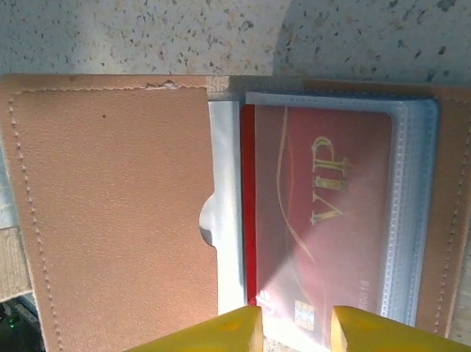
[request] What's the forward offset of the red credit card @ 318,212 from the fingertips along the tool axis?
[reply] Around 36 millimeters to go.
